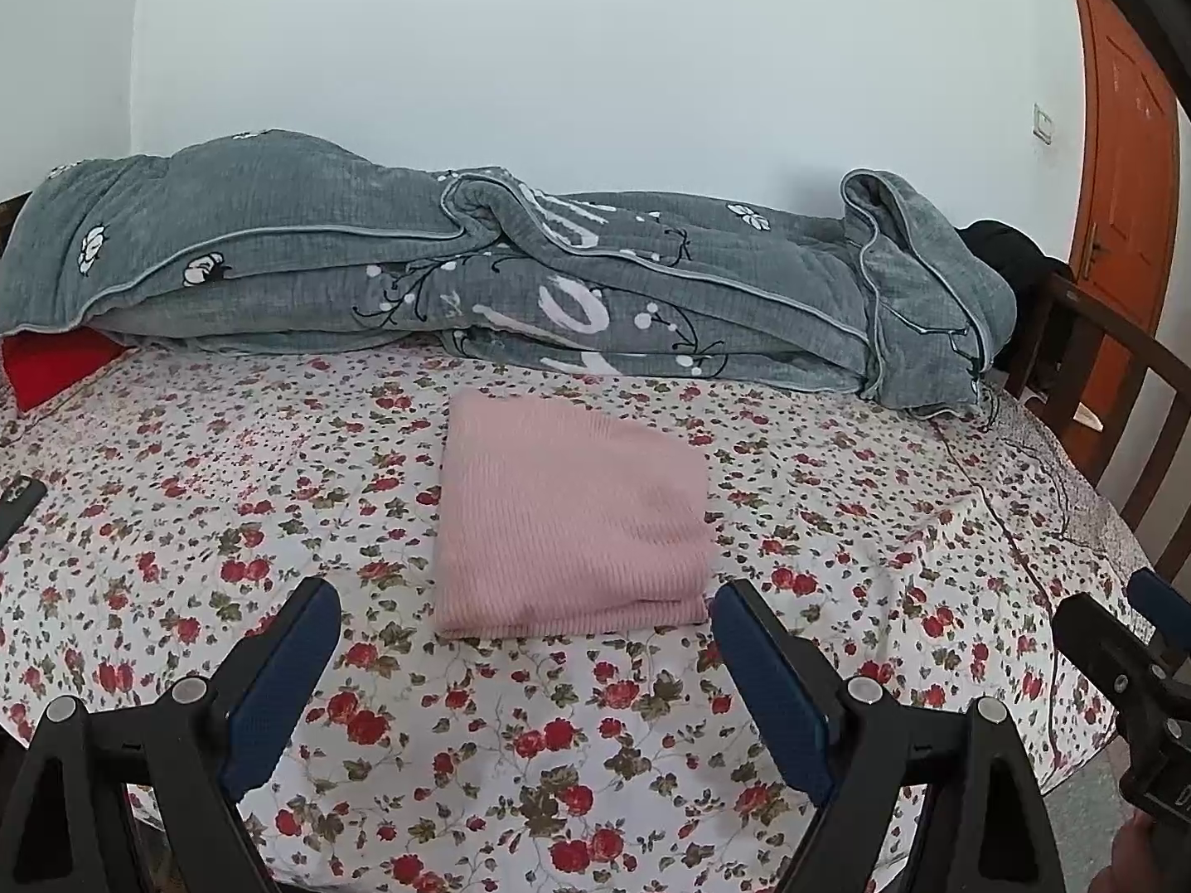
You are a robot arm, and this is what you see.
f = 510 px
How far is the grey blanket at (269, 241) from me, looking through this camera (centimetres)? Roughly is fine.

Close to 56 centimetres.

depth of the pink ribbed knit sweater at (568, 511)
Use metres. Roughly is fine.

The pink ribbed knit sweater at (568, 511) sits about 0.34 metres away.

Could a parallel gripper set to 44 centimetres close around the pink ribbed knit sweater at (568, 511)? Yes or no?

yes

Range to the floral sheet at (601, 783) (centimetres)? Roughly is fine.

Maybe 24 centimetres.

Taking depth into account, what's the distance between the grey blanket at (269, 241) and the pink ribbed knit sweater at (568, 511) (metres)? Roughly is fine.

0.52 metres or so.

